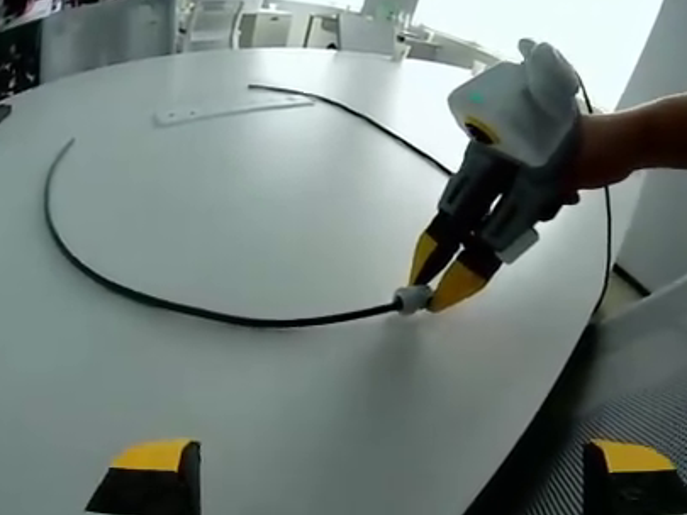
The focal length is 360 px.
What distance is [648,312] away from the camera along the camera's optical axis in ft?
0.848

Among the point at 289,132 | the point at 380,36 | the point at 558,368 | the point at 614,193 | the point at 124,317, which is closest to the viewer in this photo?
the point at 124,317

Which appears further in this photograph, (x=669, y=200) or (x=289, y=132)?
(x=669, y=200)

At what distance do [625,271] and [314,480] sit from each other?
8.705 feet

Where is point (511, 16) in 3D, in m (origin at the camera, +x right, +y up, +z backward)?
(1.243, 1.985, -2.164)

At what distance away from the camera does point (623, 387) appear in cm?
22.1

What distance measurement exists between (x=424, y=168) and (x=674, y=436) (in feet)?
1.491

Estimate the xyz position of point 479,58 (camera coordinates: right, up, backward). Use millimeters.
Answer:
(1052, 1680, -2487)

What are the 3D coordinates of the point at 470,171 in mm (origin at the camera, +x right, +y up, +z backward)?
(96, 68, -259)

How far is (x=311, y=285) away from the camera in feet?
0.934

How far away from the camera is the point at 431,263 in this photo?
0.278 m

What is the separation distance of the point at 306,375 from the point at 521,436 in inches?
6.27

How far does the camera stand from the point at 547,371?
0.840 feet

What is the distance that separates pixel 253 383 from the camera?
21.0cm

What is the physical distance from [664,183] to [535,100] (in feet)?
7.841

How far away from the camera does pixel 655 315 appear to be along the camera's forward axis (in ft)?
0.811

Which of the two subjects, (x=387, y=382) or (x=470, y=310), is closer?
(x=387, y=382)

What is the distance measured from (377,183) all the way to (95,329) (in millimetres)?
343

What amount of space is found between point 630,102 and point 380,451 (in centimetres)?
268.5

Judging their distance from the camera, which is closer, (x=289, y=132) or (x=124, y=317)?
(x=124, y=317)

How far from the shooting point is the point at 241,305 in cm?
25.6

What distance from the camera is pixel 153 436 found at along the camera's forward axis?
6.63 inches

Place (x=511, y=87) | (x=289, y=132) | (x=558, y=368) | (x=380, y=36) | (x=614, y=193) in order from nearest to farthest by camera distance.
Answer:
1. (x=511, y=87)
2. (x=558, y=368)
3. (x=289, y=132)
4. (x=614, y=193)
5. (x=380, y=36)
